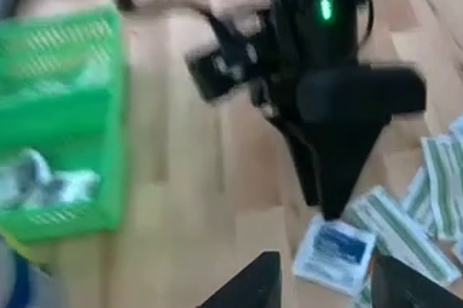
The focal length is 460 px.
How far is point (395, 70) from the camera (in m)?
0.24
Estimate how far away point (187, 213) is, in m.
0.38
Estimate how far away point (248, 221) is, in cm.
36.9
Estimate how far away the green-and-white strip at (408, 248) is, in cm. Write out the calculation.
Physical span ≈ 9.1 cm
Opposite edges: (359, 198), (444, 284)
Span in the image = sqrt((444 - 359)^2 + (284 - 198)^2) = 121 px
Depth = focal length * physical span / span in the image = 460 * 9.1 / 121 = 34.6 cm
